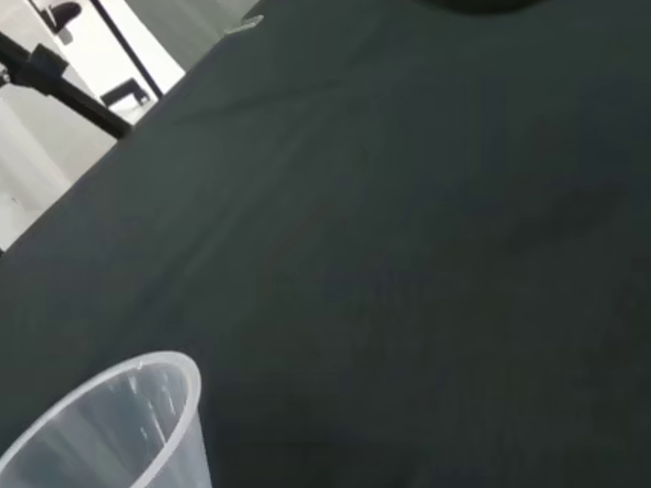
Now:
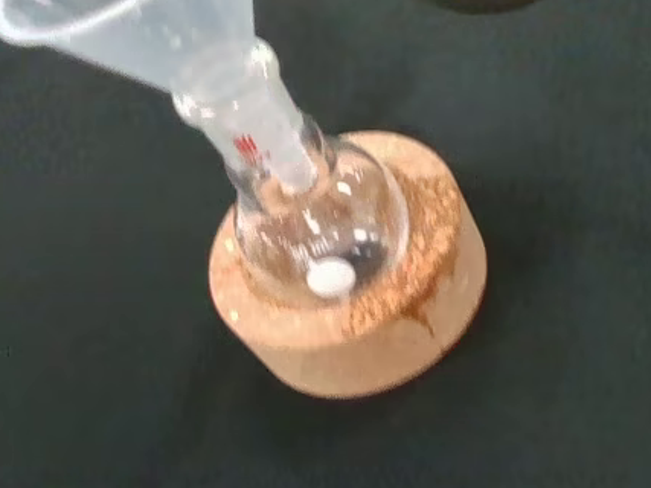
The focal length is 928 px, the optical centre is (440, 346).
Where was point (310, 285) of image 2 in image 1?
out of view
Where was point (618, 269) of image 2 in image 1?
out of view
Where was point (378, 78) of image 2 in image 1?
[371, 486]
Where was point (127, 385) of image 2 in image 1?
out of view
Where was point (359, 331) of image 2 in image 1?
out of view
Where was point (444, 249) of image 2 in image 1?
out of view
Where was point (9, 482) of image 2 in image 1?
out of view
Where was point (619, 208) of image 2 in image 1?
out of view
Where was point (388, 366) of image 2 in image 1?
out of view
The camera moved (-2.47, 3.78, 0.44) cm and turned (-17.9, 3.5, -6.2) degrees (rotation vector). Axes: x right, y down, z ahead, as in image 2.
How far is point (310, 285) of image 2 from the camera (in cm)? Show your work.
Match in image 1: out of view, so can't triangulate
Depth ≈ 25.6 cm
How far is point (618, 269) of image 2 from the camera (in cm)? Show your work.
Match in image 1: out of view, so can't triangulate
Depth ≈ 27.0 cm
